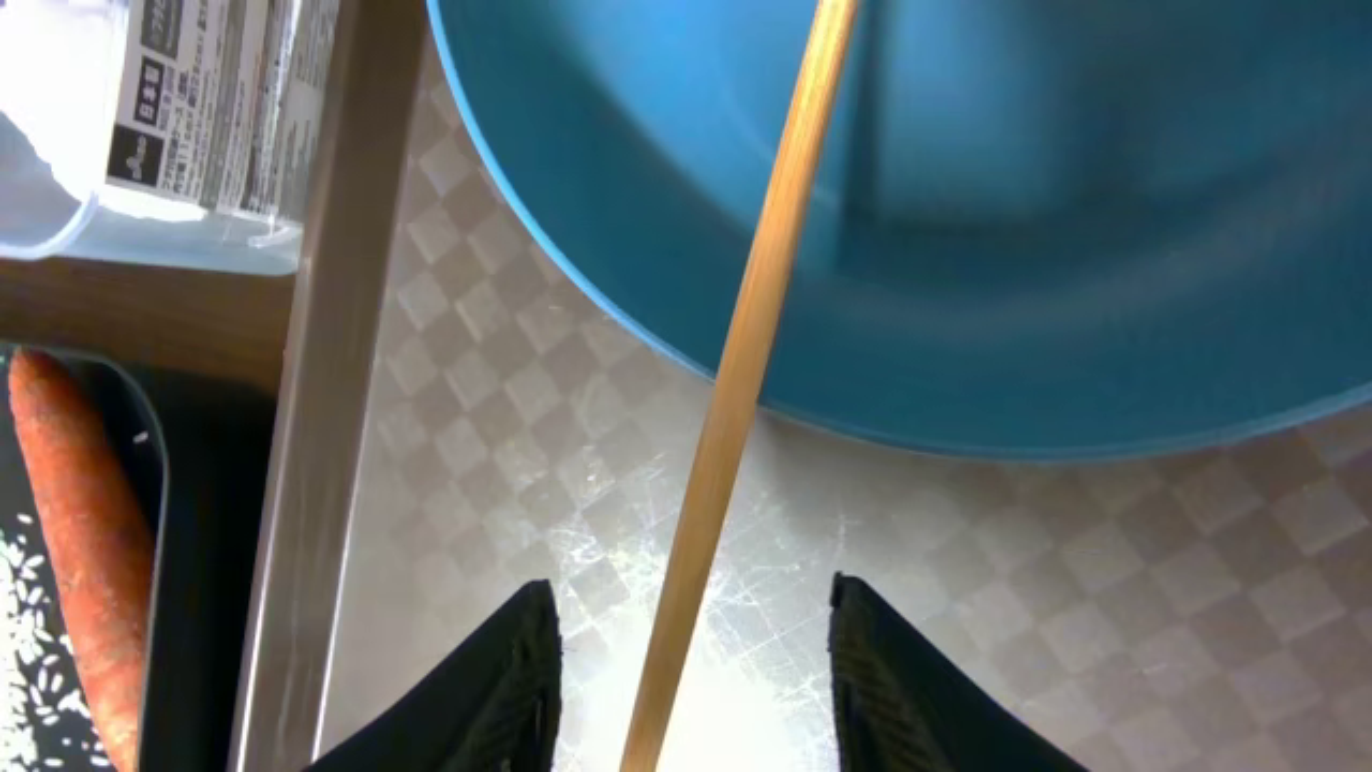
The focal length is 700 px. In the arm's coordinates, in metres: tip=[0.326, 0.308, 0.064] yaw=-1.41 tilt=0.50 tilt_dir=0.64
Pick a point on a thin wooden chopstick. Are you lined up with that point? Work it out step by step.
Thin wooden chopstick: at (725, 427)
Spot straight below the gripper: (753, 534)
Error right in the image ≈ 0.004 m
Error up in the image ≈ 0.029 m
Image right, in the arm's axes = (cos(yaw), sin(yaw)) = (cos(-1.41), sin(-1.41)) = (0.160, -0.987)
Image up, in the arm's axes = (-sin(yaw), cos(yaw)) = (0.987, 0.160)
Move = error right · image right + error up · image up = 0.004 · (0.160, -0.987) + 0.029 · (0.987, 0.160) = (0.029, 0.001) m
New position = tip + move = (0.326, 0.308) + (0.029, 0.001) = (0.355, 0.309) m
Length of the move = √(0.029² + 0.001²) = 0.029 m
Lined up (within 0.02 m)? 0.029 ≥ 0.02, so no
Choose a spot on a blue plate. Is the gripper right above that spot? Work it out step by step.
Blue plate: at (1083, 279)
Spot straight below the gripper: (753, 534)
Error right in the image ≈ 0.068 m
Error up in the image ≈ 0.057 m
Image right, in the arm's axes = (cos(yaw), sin(yaw)) = (cos(-1.41), sin(-1.41)) = (0.160, -0.987)
Image up, in the arm's axes = (-sin(yaw), cos(yaw)) = (0.987, 0.160)
Move = error right · image right + error up · image up = 0.068 · (0.160, -0.987) + 0.057 · (0.987, 0.160) = (0.067, -0.058) m
New position = tip + move = (0.326, 0.308) + (0.067, -0.058) = (0.393, 0.250) m
Length of the move = √(0.067² + (-0.058)²) = 0.089 m
Lined up (within 0.02 m)? 0.089 ≥ 0.02, so no
